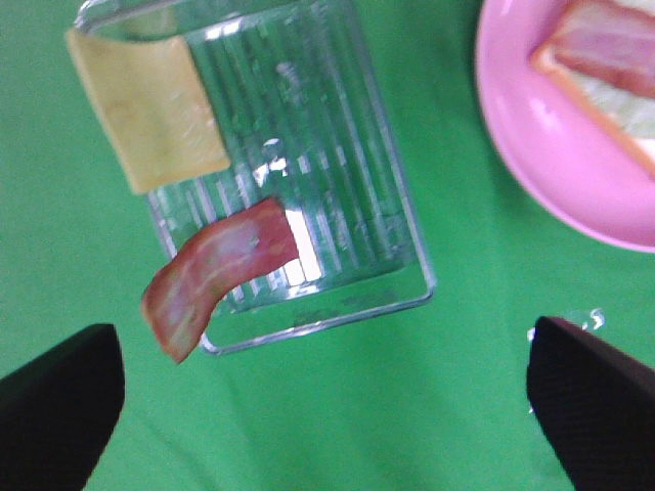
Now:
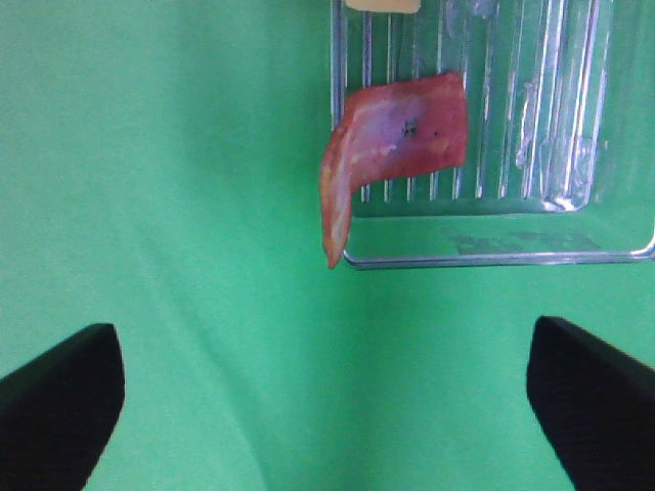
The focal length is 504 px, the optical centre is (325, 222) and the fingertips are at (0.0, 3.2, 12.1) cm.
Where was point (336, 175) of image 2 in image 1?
[164, 302]
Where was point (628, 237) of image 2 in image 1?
[415, 287]
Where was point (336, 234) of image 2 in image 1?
[177, 339]
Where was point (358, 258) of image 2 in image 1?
[221, 346]
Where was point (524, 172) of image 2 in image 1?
[350, 251]
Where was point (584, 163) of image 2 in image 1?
[393, 233]
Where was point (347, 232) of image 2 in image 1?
[200, 332]
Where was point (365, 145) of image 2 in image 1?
[222, 262]
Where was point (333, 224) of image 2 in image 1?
[170, 334]
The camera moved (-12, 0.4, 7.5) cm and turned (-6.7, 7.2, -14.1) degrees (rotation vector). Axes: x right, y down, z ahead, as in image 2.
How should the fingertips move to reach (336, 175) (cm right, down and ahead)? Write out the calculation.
In image 1: (164, 302)
Lens distortion: small
Without the rotation = (164, 302) rotated by (6.7, -7.2, 14.1) degrees = (85, 194)
Shift in x = 85 - 336 = -251 px
Pixels from centre = 85 - 325 = -240 px
Depth = (focal length * move right - pixels from centre * move ahead) / shift = (504 * (-12) - (-240) * 7.5) / (-251) = (-6048 - (-1800)) / (-251) = -4248 / (-251) = 16.9 cm
Right of the camera = (x - centre x) * depth / focal length = (336 - 325) * 16.9 / 504 = 0.4 cm
Down from the camera = (y - centre y) * depth / focal length = (175 - 222) * 16.9 / 504 = -1.6 cm
Offset = (right, down, depth) - fingertips = (0.4, -1.6, 16.9) - (0.0, 3.2, 12.1) = (0.4, -4.8, 4.8) cm
Between the fingers? no
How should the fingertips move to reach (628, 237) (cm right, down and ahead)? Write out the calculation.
In image 1: (415, 287)
Lens distortion: small
Without the rotation = (415, 287) rotated by (6.7, -7.2, 14.1) degrees = (340, 240)
Shift in x = 340 - 628 = -288 px
Pixels from centre = 340 - 325 = 15 px
Depth = (focal length * move right - pixels from centre * move ahead) / shift = (504 * (-12) - 15 * 7.5) / (-288) = (-6048 - 112.5) / (-288) = -6160.5 / (-288) = 21.4 cm
Right of the camera ~ 12.7 cm
Down from the camera ~ 0.6 cm
Offset = (right, down, depth) - fingertips = (12.7, 0.6, 21.4) - (0.0, 3.2, 12.1) = (12.7, -2.6, 9.3) cm
Between the fingers? no
